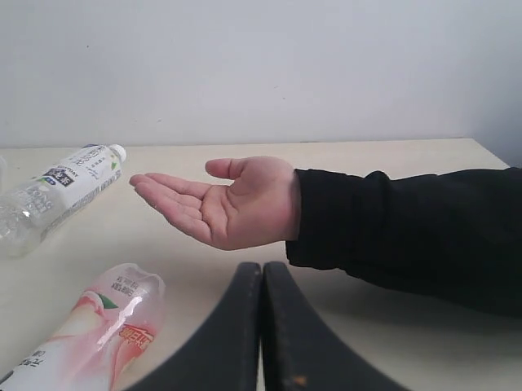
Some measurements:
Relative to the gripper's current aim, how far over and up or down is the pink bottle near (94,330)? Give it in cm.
10.6 centimeters to the left, then 11.1 centimeters down
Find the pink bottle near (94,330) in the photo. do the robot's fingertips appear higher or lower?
higher
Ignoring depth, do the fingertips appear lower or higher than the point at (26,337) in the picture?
higher
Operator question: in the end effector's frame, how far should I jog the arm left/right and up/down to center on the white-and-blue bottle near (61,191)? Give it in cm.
21.9 centimeters to the left, then 9.8 centimeters down
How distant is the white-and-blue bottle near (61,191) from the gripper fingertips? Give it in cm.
~40.3 centimeters
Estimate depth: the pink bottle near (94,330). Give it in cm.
~26.4 centimeters
